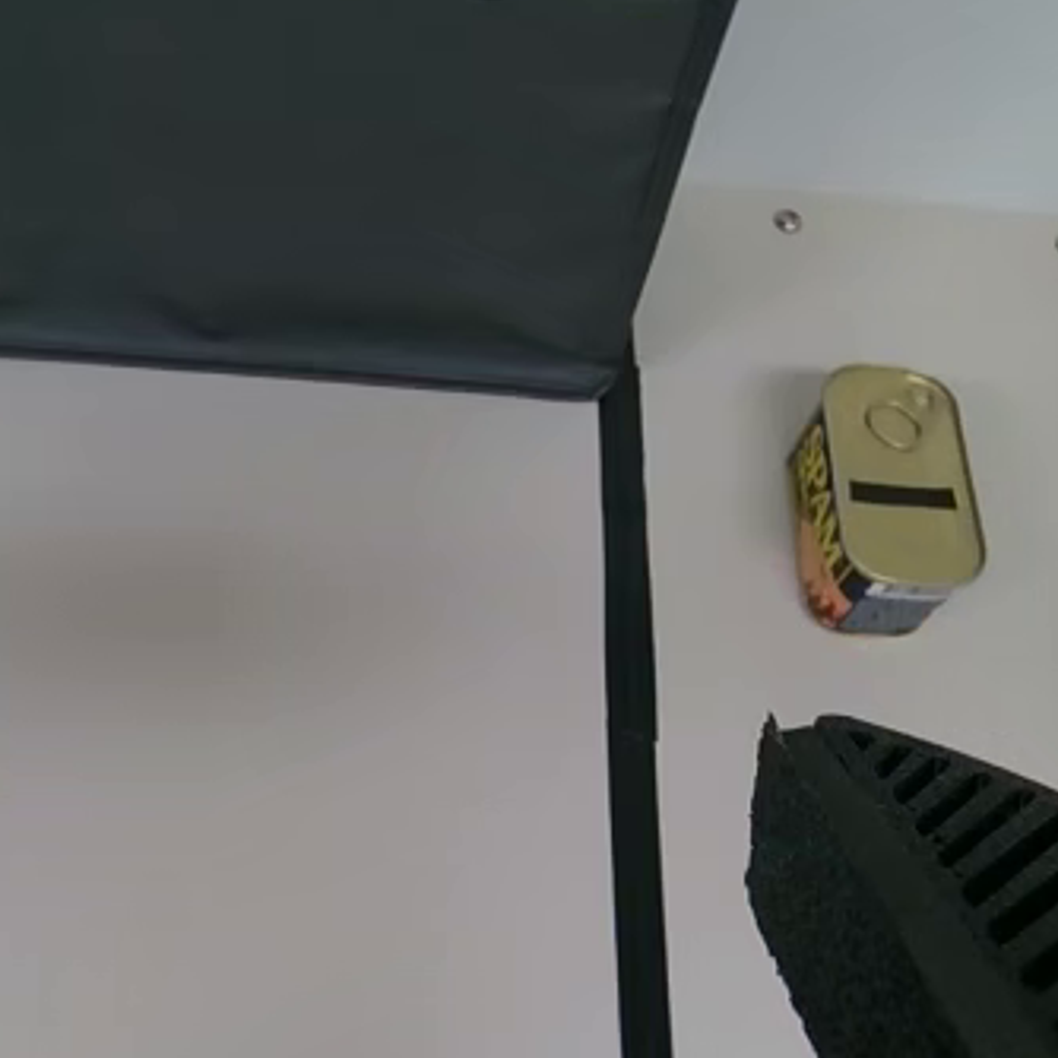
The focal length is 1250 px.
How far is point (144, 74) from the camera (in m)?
0.402
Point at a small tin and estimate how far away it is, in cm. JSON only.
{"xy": [891, 536], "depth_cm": 46.3}
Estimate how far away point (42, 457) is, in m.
0.505
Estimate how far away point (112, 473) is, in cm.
50.5
